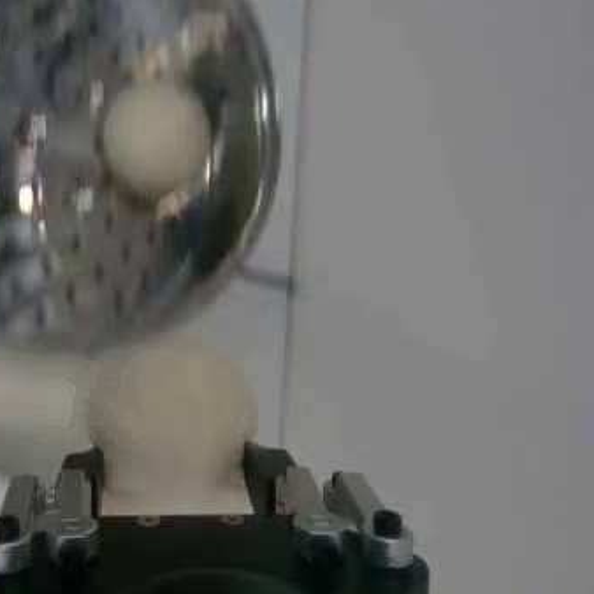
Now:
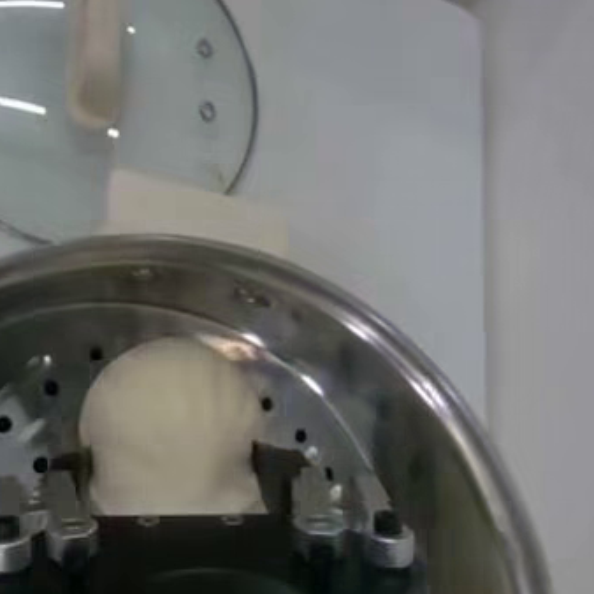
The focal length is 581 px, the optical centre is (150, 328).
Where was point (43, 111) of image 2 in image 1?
out of view
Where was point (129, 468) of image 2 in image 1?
moved
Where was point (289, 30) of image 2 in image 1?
out of view
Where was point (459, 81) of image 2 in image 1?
out of view
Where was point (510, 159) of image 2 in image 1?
out of view
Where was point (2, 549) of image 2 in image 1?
on the gripper
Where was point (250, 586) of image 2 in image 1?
on the gripper
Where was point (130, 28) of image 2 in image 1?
out of view
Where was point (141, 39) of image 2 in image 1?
out of view
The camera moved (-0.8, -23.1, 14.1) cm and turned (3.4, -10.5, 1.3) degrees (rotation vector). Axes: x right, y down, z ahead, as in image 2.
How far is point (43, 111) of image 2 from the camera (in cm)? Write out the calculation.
Match in image 1: out of view, so can't triangulate
Depth by eye ≈ 43.0 cm
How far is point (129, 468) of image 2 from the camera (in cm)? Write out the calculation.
Match in image 1: it moved, so can't triangulate
Depth by eye ≈ 21.4 cm
